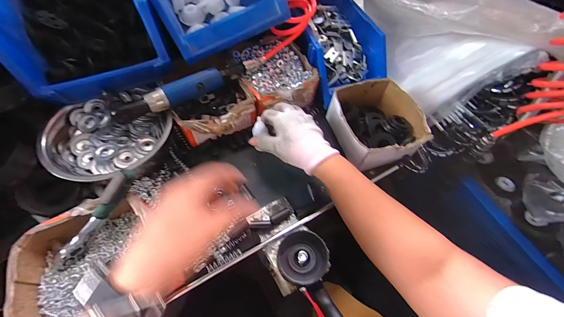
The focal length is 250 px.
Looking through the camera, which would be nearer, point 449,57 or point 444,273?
point 444,273

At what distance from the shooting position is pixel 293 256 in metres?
0.34

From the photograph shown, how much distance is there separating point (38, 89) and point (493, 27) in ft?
2.28

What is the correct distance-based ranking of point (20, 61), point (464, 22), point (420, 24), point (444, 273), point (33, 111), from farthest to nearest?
point (420, 24)
point (464, 22)
point (33, 111)
point (20, 61)
point (444, 273)

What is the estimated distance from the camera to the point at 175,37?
1.297ft

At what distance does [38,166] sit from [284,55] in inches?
17.47

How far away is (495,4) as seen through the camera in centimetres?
37.5

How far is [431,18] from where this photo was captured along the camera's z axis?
0.43m

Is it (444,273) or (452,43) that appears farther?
(452,43)

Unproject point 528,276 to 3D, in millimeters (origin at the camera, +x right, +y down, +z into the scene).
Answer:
(469, 225, 468)

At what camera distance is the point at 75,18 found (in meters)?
0.42

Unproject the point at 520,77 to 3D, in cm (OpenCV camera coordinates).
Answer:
(38.1, -12.9, 39.4)

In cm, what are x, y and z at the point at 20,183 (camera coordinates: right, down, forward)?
(-35.4, 3.4, 33.3)

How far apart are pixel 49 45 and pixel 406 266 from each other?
645mm

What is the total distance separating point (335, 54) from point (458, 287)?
1.441 feet

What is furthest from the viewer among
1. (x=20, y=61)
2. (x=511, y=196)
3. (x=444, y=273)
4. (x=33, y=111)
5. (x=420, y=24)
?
(x=511, y=196)

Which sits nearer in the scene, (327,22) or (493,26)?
(493,26)

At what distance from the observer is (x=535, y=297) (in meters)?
0.24

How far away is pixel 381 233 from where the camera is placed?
331 mm

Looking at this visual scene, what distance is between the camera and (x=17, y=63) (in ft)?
1.09

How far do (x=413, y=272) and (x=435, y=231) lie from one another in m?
0.07

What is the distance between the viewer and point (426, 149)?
47.8 centimetres

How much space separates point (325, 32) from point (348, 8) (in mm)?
83
